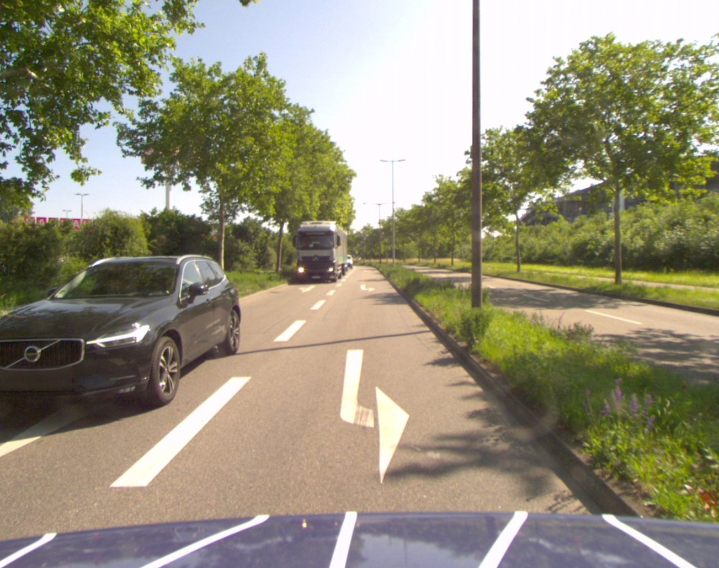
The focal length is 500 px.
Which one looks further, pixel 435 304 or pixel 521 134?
pixel 521 134

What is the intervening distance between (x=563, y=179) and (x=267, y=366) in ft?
76.5

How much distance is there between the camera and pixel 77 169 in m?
11.3

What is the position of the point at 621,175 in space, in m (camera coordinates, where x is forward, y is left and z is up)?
(21.56, -11.19, 4.65)

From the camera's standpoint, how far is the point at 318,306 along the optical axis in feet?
56.7

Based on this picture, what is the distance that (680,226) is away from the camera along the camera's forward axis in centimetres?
4092

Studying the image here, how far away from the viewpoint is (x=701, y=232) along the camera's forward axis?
113 feet

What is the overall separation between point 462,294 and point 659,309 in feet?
23.7

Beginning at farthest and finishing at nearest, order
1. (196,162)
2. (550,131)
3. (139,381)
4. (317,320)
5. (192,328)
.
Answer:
(550,131)
(196,162)
(317,320)
(192,328)
(139,381)

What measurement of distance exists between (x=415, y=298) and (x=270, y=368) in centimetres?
947

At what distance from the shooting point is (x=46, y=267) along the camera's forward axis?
22.4 meters

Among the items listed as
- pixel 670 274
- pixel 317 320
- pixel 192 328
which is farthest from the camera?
pixel 670 274

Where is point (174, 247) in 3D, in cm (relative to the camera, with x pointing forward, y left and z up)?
(3321, 1241, 243)

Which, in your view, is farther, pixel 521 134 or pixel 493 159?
pixel 493 159

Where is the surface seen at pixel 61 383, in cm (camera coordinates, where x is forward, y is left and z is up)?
(455, 271, -90)

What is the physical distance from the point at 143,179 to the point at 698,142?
77.5ft

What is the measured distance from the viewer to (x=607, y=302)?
18328 mm

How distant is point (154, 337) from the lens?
202 inches

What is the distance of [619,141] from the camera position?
22881mm

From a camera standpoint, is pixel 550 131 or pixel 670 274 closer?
pixel 550 131

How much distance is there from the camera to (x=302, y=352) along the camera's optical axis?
9020mm

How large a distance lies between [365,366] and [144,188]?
1718cm

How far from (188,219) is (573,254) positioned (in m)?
39.0
